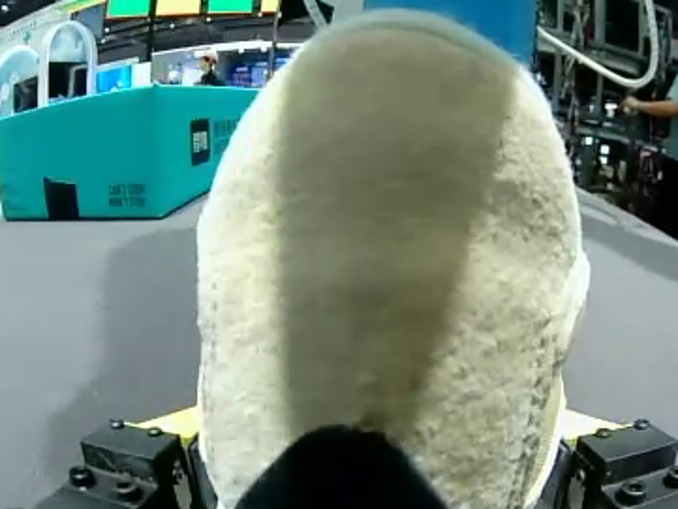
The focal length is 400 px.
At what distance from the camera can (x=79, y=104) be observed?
349 millimetres

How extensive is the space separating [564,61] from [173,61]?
5.003 meters

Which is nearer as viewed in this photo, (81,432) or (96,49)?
(81,432)

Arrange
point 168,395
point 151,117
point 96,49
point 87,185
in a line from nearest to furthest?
point 168,395
point 151,117
point 87,185
point 96,49

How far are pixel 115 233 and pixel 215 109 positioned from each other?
8.82 inches

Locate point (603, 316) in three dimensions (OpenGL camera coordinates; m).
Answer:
(0.165, -0.039, -0.207)

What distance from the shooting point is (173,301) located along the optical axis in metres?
0.230

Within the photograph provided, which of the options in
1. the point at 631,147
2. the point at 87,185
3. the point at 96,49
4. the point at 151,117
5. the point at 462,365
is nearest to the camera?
the point at 462,365

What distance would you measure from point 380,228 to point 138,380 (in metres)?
0.156

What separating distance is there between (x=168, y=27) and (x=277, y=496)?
6532mm

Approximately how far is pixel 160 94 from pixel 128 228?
0.137 metres

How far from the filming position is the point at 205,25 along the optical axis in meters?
4.946

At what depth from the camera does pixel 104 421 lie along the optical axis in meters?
0.131

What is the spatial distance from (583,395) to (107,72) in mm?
6523

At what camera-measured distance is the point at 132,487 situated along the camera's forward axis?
5.5cm

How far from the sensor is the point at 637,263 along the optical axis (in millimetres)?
297

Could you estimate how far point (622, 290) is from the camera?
0.796ft

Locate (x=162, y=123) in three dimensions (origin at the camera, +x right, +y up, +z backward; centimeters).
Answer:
(-18.6, 13.4, -36.7)

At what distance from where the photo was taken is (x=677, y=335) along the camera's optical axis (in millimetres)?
180

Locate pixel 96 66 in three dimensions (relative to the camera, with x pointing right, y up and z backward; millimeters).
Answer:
(-3802, 2823, -4750)

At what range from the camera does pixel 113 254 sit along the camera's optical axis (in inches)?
11.91

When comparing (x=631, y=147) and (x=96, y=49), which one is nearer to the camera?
(x=631, y=147)
